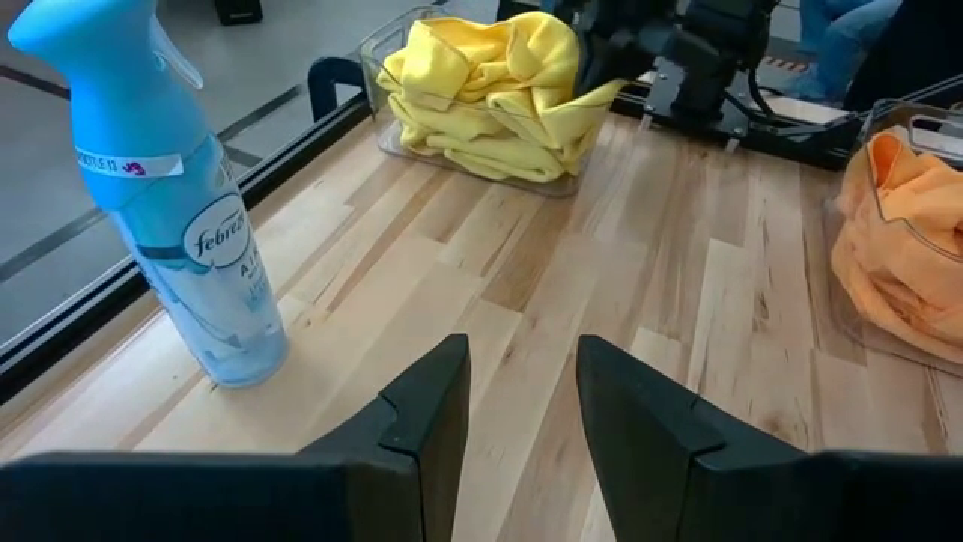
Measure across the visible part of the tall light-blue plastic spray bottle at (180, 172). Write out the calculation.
Real span ≈ 5.7 cm
Edge pixels: (107, 212), (223, 150)
Span in pixels = √((223 - 107)² + (212 - 150)²) = 132 px
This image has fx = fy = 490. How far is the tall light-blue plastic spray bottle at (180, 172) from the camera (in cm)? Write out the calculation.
Distance from the camera = focal length · real span / span in pixels = 490 · 5.7 / 132 = 21.2 cm
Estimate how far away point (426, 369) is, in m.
0.086
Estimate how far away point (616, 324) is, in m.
0.395
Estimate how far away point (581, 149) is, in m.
0.478
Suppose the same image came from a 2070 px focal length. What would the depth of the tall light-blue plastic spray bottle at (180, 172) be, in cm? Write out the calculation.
Distance from the camera = focal length · real span / span in pixels = 2070 · 5.7 / 132 = 89.4 cm
